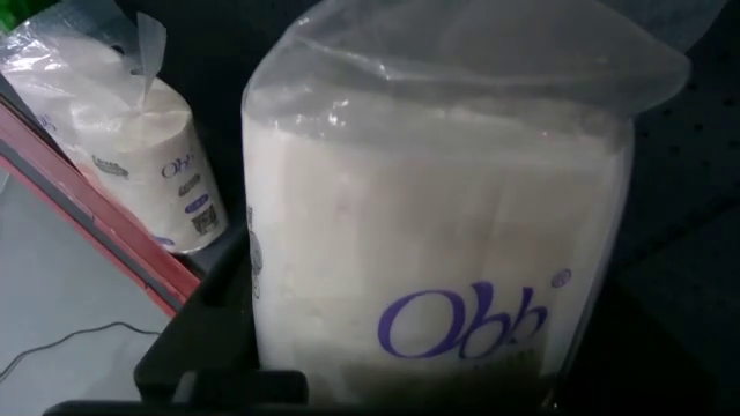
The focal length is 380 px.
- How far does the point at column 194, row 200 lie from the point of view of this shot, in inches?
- Relative to the camera, the point at column 194, row 200 sits at a depth of 13.0 in.
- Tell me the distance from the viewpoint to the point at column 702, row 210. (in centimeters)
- Measured from the camera, the point at column 702, row 210 is 33.6 cm away.
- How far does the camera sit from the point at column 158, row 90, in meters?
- The distance between the lens and the point at column 158, row 90 is 0.273 m.
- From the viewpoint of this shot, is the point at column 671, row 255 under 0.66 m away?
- Yes.
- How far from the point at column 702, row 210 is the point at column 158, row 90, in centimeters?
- The Euclidean distance from the point at column 158, row 90 to the point at column 702, row 210 measures 46.6 cm.
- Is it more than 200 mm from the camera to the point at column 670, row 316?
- Yes.
